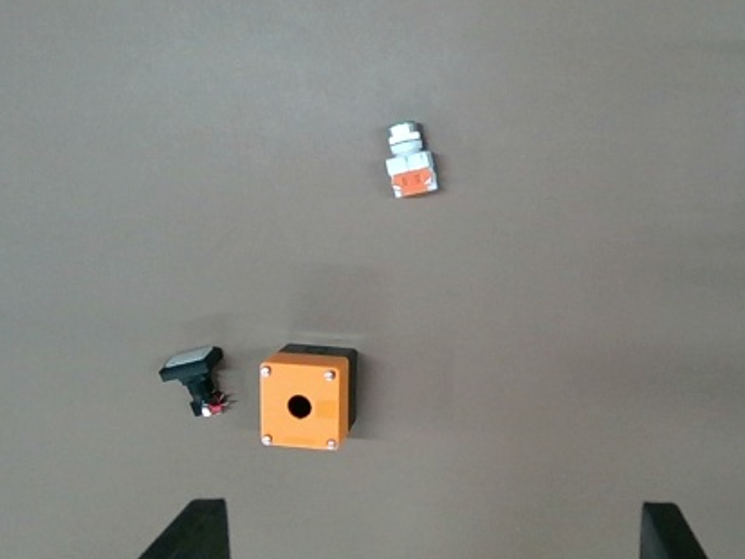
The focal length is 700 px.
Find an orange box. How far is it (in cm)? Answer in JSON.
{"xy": [305, 379], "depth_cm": 61.0}
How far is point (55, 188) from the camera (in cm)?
66.1
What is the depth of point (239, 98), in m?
0.632
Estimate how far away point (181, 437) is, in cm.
69.7
